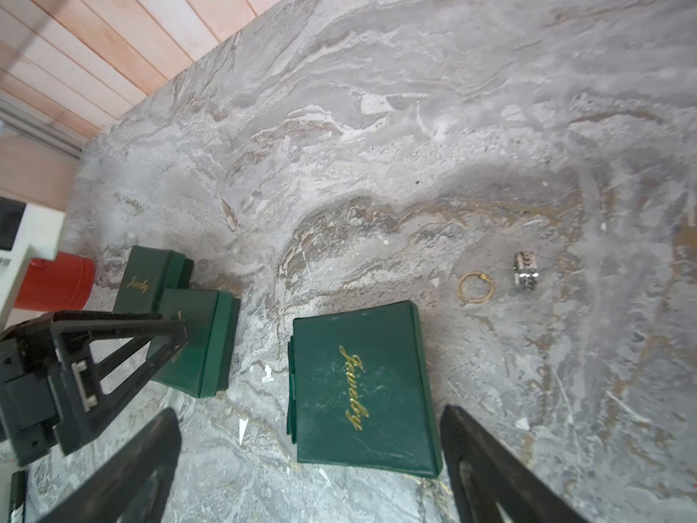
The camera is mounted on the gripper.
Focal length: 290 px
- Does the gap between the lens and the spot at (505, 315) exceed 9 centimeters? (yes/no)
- yes
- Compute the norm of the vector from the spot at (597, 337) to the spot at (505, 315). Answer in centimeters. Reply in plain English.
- The distance separating the spot at (597, 337) and the spot at (505, 315) is roughly 4.2 centimeters.
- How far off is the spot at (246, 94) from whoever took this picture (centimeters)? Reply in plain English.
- Along the camera's viewing axis, the spot at (246, 94) is 37.1 centimeters out.
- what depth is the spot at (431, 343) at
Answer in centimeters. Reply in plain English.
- Along the camera's viewing axis, the spot at (431, 343) is 20.8 centimeters out.
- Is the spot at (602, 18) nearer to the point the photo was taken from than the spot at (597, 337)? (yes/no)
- no
